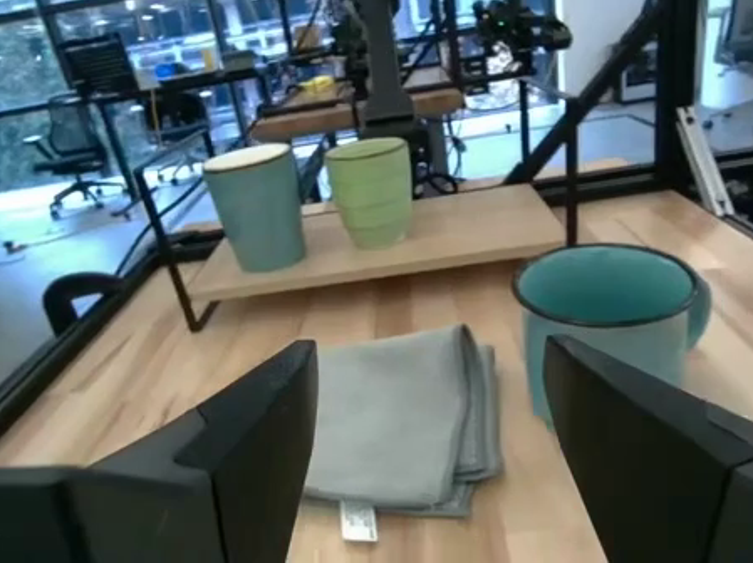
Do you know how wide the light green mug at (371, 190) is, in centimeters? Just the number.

8.3

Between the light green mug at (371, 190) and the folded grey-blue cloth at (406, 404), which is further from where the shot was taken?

light green mug

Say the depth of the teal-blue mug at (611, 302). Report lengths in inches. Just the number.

15.1

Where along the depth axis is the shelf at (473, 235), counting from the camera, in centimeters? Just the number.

58.6

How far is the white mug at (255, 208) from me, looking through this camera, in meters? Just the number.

0.550

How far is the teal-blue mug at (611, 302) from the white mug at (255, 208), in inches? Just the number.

13.5

